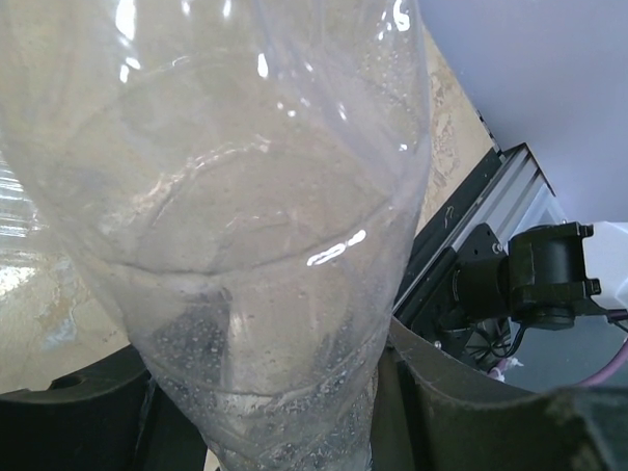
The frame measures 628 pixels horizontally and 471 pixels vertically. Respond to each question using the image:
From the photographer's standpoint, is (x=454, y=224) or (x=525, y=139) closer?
(x=454, y=224)

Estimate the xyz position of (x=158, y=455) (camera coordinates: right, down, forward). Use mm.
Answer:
(-32, 45, 82)

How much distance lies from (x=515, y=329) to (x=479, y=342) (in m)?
0.053

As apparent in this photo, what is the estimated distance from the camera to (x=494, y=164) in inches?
22.95

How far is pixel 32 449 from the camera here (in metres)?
0.049

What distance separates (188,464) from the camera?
102 mm

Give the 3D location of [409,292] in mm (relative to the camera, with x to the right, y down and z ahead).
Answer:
(101, 60, 428)

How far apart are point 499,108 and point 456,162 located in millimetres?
156

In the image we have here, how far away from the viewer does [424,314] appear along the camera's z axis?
41.5cm

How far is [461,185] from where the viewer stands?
52.2 centimetres

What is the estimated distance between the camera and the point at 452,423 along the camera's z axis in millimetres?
54

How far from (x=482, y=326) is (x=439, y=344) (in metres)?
0.087

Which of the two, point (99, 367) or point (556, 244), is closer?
point (99, 367)

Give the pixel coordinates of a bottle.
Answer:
[235, 213]

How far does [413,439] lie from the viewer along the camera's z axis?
7.3 centimetres

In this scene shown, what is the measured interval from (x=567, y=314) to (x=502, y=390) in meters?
0.326

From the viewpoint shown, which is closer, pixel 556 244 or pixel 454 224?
pixel 556 244

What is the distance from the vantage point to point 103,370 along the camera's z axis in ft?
0.262
